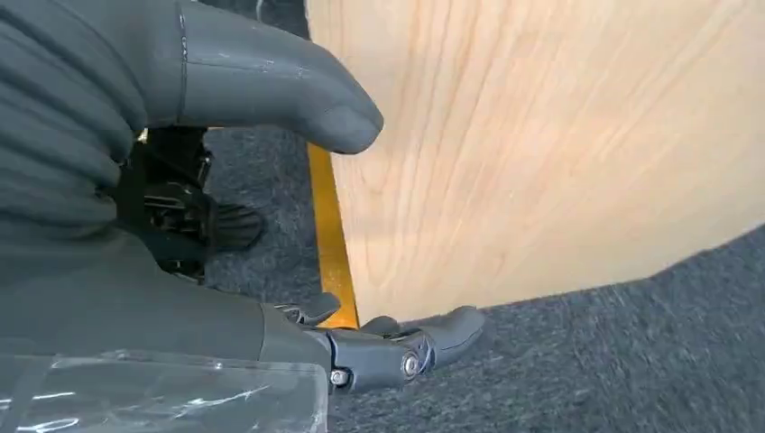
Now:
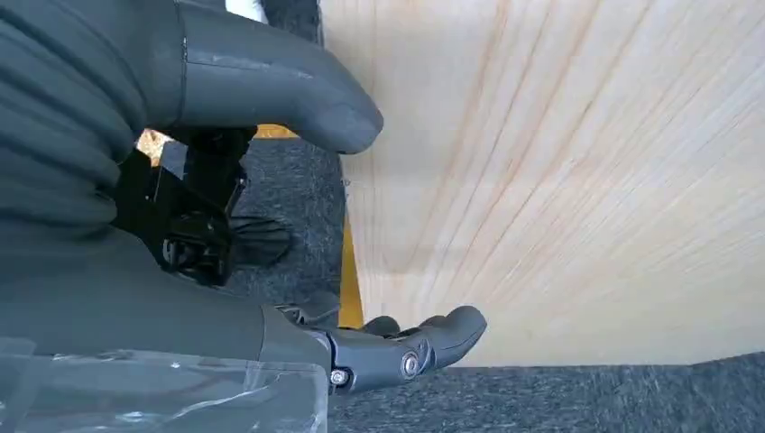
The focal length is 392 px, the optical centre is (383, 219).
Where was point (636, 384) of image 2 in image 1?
[603, 303]
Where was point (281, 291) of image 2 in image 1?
[261, 273]
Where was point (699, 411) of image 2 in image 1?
[660, 316]
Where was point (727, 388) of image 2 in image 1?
[680, 292]
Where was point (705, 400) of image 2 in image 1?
[663, 306]
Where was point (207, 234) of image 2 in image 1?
[185, 198]
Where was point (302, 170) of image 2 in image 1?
[263, 154]
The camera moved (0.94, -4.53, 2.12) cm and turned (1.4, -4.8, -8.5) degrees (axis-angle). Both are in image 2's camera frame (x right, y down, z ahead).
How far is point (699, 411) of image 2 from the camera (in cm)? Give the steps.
In image 1: (660, 316)
Lens distortion: small
With the camera's turn undone = (660, 316) rotated by (-1.4, 4.8, 8.5) degrees = (695, 378)
Disparity in y = 378 - 411 = -33 px
Pixels from centre = 378 - 219 = 159 px
Depth = (focal length * move down - pixels from centre * move ahead) / disparity = (392 * (-4.53) - 159 * 2.12) / (-33) = (-1775.76 - 337.08) / (-33) = -2112.84 / (-33) = 64.0 cm
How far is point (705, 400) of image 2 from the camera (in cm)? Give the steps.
In image 1: (663, 306)
Lens distortion: small
With the camera's turn undone = (663, 306) rotated by (-1.4, 4.8, 8.5) degrees = (700, 368)
Disparity in y = 368 - 400 = -32 px
Pixels from centre = 368 - 219 = 149 px
Depth = (focal length * move down - pixels from centre * move ahead) / disparity = (392 * (-4.53) - 149 * 2.12) / (-32) = (-1775.76 - 315.88) / (-32) = -2091.64 / (-32) = 65.4 cm
